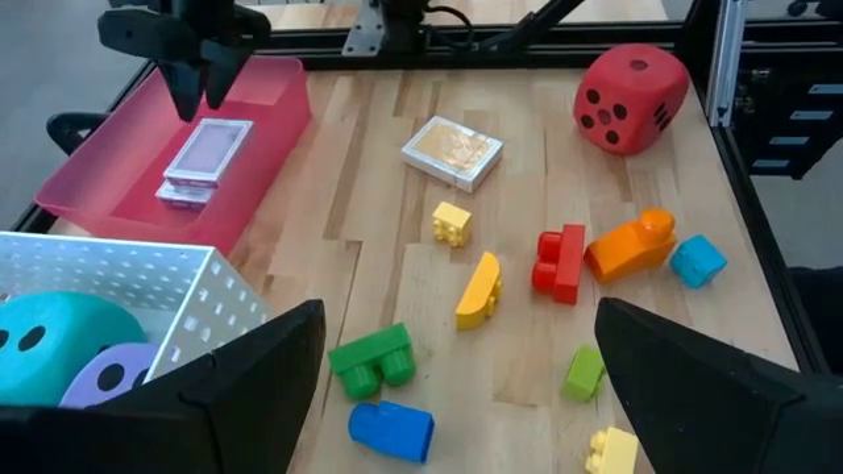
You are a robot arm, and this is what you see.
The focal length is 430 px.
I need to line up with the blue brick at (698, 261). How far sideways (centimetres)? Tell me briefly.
Approximately 21.4 centimeters right.
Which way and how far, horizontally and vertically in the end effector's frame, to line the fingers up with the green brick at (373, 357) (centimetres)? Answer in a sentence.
In the gripper's own frame, pointing the fingers straight at the green brick at (373, 357) calls for a shift of 5.0 centimeters left and 13.9 centimeters down.
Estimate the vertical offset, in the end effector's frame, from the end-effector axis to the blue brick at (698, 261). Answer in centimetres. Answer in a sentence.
For the arm to point straight at the blue brick at (698, 261), its up/down shift in the end effector's frame is 7.9 centimeters down.
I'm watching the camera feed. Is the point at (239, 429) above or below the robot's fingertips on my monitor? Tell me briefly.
The point at (239, 429) appears below the robot's fingertips in the photo.
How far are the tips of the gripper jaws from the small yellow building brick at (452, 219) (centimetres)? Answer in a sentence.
That's about 28.5 centimeters.
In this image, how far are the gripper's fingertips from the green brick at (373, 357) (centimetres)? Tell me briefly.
Looks like 23.2 centimeters.
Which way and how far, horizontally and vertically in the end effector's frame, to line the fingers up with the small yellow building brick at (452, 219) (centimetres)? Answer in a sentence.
Move the gripper 1.4 centimeters right and 6.0 centimeters down.
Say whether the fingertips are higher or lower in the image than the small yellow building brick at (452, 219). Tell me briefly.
The fingertips are lower in the image.
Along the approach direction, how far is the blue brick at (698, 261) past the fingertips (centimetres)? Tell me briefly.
22.6 centimeters along the approach axis.
